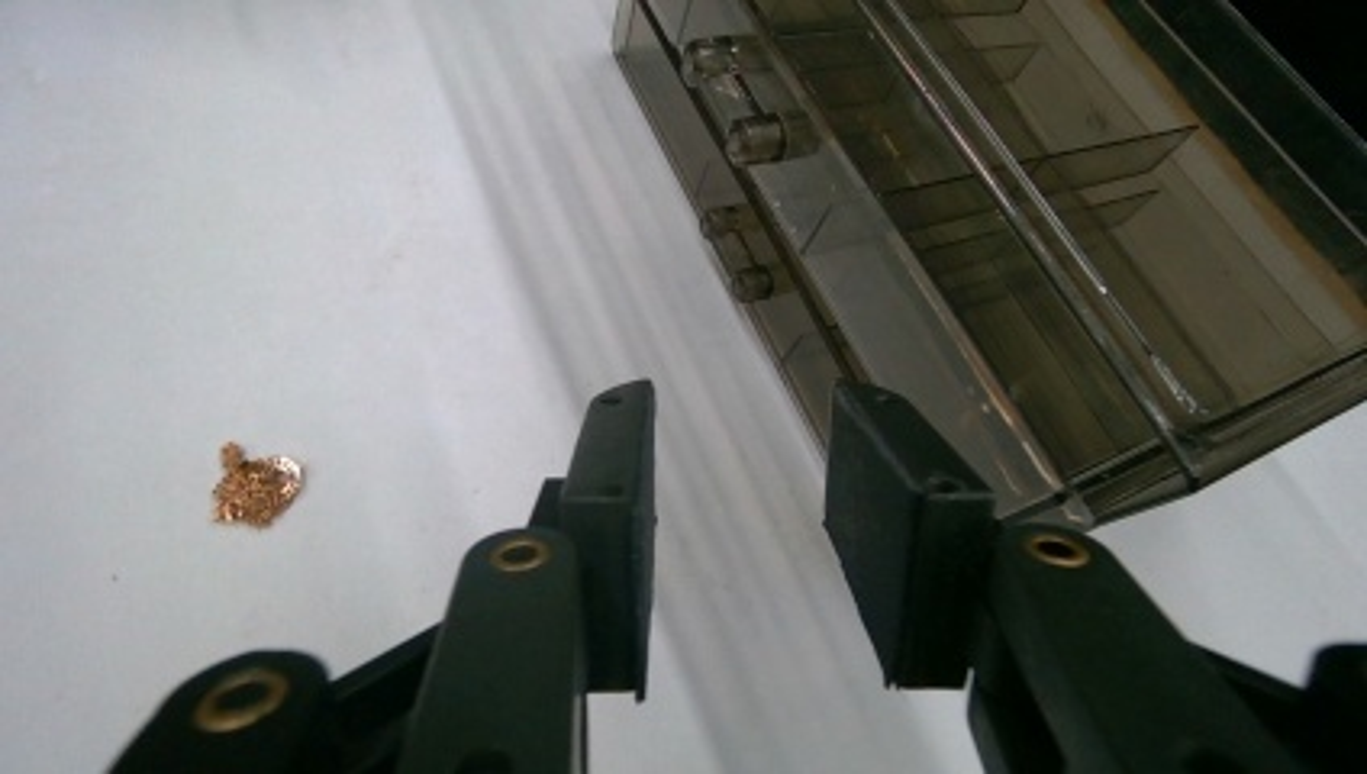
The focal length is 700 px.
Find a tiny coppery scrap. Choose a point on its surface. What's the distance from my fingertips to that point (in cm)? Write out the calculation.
Where the fingertips would meet: at (737, 427), depth ≈ 11.2 cm
Tiny coppery scrap: at (259, 488), depth ≈ 18.1 cm
Ahead = object depth - fingertip depth = 18.1 - 11.2 = 6.9 cm
Right of the fingertips ≈ -11.9 cm
Down from the fingertips ≈ 2.0 cm
Distance = √(ahead² + right² + down²) = √(6.9² + (-11.9)² + 2.0²) = 13.9 cm
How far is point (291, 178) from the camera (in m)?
0.225
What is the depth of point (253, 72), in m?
0.240
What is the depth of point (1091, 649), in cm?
5.6
